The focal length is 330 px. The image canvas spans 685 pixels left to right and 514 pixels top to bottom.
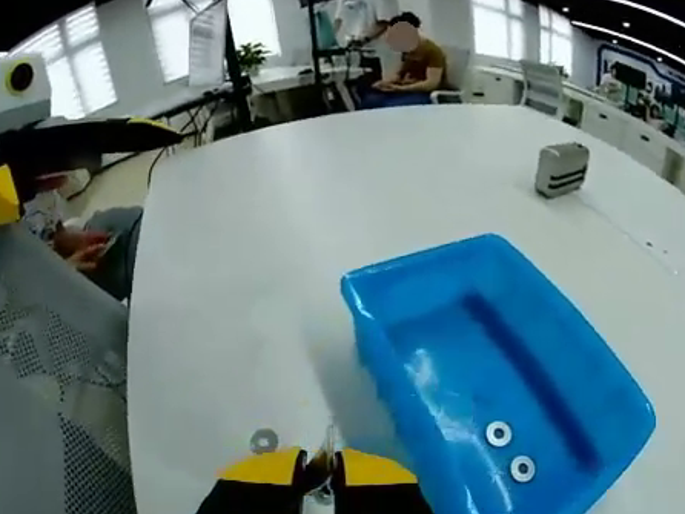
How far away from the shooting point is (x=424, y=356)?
192 mm

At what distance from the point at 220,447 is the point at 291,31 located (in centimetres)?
455.9

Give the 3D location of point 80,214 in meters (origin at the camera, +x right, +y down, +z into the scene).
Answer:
(-2.429, -0.488, 2.308)

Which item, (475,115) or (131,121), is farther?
(475,115)

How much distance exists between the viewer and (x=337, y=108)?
2.237 m

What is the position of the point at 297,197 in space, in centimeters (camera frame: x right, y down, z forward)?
(-5.3, -7.2, 38.0)

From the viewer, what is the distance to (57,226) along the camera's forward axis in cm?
64.8

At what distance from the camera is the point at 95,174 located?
10.605 ft

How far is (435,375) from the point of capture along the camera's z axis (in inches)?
7.13

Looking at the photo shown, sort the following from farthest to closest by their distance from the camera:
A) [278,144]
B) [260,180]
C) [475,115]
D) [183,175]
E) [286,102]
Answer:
[286,102] → [475,115] → [278,144] → [183,175] → [260,180]

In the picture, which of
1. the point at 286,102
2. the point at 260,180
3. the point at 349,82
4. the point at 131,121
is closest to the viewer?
the point at 131,121

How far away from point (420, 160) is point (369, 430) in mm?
397

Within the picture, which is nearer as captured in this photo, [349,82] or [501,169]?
[501,169]

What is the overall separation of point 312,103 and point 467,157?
7.276 feet

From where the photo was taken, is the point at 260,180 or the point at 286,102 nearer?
the point at 260,180

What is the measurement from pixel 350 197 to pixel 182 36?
162.96 inches

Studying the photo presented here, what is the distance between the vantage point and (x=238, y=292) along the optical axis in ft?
0.829

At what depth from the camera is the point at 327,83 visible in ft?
6.653

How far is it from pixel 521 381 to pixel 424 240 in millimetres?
159

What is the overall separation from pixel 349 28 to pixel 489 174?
240.1cm

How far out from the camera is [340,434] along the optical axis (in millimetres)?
157

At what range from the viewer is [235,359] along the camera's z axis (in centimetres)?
19.9

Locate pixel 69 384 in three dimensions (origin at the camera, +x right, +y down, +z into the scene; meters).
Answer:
(-0.183, 0.081, 0.148)
